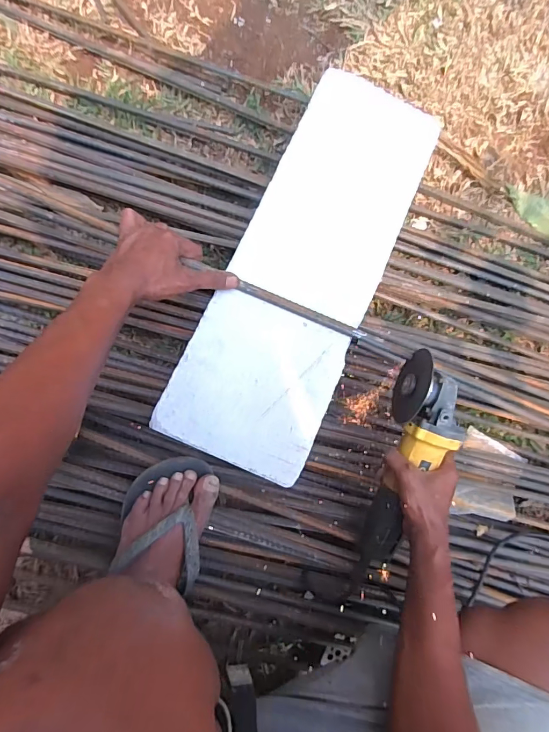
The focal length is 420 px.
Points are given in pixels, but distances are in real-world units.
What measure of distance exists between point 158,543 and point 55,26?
87.1 centimetres

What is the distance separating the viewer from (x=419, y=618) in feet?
1.460

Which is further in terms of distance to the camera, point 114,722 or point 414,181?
point 414,181

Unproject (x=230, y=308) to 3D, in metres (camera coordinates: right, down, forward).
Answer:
(-0.058, -0.076, 0.549)

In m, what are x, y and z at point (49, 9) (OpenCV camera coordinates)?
(-0.394, -0.624, 0.729)

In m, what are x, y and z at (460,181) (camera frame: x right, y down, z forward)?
(0.368, -0.363, 0.822)

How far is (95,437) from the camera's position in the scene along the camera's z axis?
22.79 inches

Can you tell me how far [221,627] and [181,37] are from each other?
1.050 meters

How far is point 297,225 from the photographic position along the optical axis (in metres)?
0.603

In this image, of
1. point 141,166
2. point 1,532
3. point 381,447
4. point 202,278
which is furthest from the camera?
point 141,166

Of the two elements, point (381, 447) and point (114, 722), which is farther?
point (381, 447)

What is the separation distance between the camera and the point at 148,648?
0.165 metres

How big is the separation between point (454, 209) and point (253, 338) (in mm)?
541

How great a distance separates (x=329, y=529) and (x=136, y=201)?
0.620 meters

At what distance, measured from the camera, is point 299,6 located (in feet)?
2.719

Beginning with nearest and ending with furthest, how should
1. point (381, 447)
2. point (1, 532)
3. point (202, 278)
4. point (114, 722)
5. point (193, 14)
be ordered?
point (114, 722), point (1, 532), point (202, 278), point (381, 447), point (193, 14)

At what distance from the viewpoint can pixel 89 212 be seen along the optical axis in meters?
0.699

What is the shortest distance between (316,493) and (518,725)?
340mm

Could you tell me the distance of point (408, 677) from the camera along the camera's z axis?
413 millimetres

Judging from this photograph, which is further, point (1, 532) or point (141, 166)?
point (141, 166)

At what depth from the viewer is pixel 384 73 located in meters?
0.816

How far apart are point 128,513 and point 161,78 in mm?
749

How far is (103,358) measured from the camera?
0.391m
